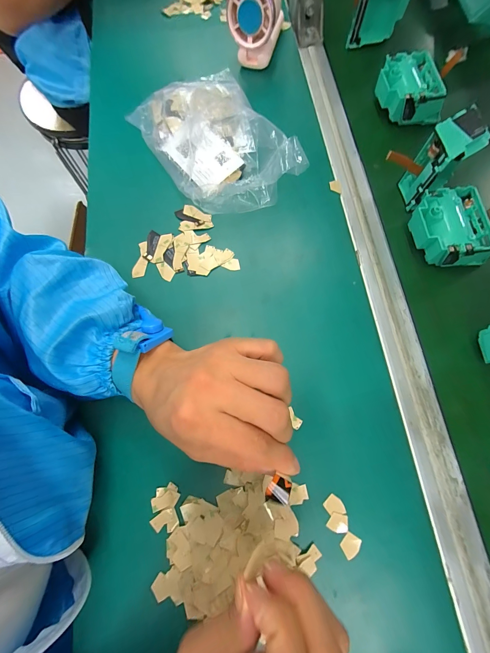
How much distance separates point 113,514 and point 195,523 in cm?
7.3

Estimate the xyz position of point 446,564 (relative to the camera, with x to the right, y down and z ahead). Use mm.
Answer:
(164, 194, 227)

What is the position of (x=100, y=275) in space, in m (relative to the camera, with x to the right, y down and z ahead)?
(-0.122, -0.043, 0.235)

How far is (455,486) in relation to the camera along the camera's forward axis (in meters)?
0.243

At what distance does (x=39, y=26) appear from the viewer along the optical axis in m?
0.499

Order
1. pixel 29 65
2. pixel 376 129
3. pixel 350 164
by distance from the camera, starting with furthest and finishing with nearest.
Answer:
pixel 29 65 → pixel 376 129 → pixel 350 164

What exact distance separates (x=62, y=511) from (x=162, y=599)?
11.5cm

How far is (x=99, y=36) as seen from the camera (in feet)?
1.408

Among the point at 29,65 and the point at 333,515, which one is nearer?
the point at 333,515

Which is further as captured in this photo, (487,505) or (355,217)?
(355,217)

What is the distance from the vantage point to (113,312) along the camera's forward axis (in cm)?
21.2

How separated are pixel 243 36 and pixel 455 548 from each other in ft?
1.930

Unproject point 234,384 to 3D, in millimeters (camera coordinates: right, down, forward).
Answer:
(-6, 34, 161)

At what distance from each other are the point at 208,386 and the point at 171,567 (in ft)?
0.602

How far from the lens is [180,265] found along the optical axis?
1.007 feet

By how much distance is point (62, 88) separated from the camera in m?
0.569

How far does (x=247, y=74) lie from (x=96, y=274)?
1.254 ft

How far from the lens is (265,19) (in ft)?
1.099

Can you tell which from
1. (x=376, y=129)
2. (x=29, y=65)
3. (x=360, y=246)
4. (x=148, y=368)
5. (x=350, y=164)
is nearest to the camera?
(x=148, y=368)

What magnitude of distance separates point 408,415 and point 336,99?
0.403m

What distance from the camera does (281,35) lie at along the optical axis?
1.356 feet

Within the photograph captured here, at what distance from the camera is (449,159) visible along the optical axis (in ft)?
0.865
